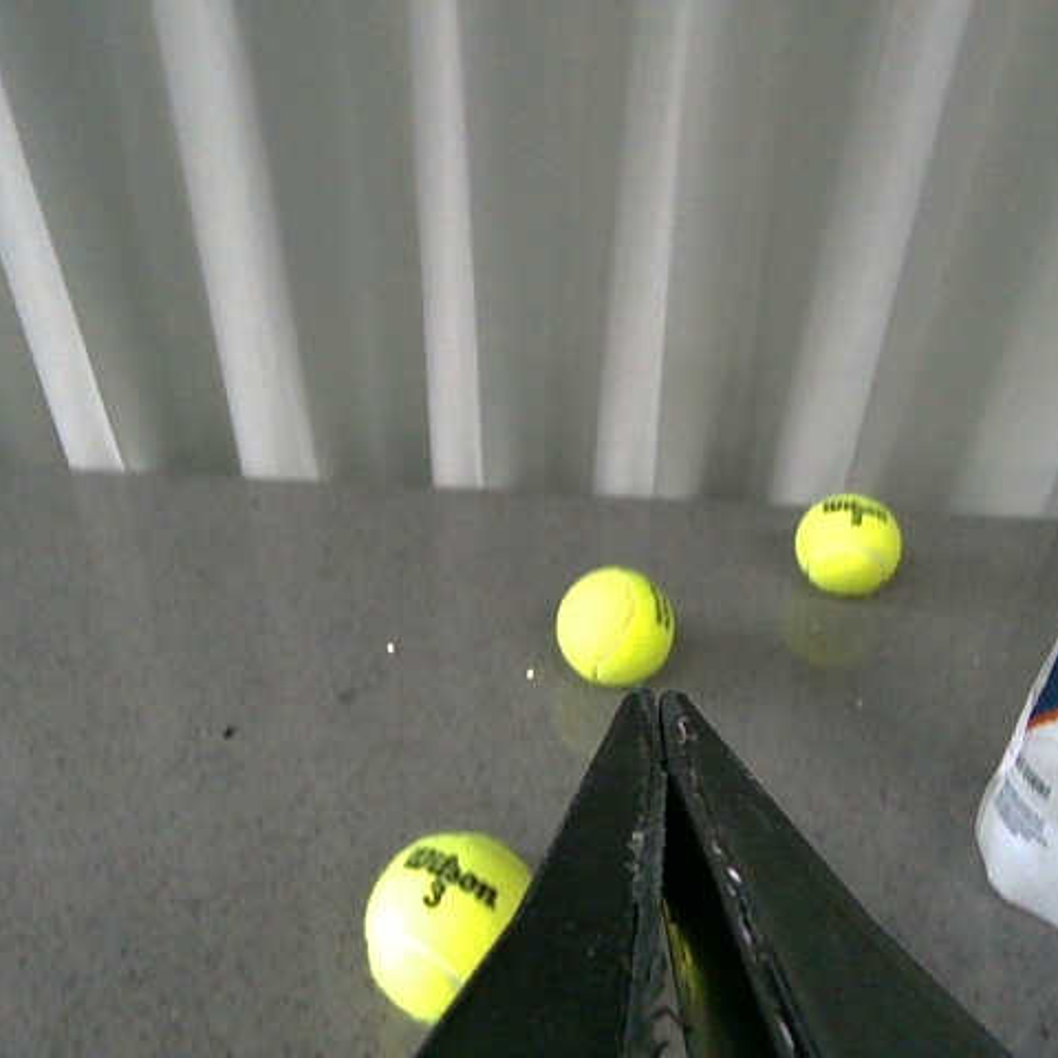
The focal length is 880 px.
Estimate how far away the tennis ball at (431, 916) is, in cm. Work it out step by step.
Physical span ≈ 6.4 cm
Edge pixels: (381, 985), (489, 838)
Span in the image = √((489 - 381)² + (985 - 838)²) = 182 px
Distance = focal length · physical span / span in the image = 880 · 6.4 / 182 = 30.9 cm
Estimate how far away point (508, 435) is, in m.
0.69
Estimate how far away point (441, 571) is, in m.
0.61
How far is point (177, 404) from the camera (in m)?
0.71
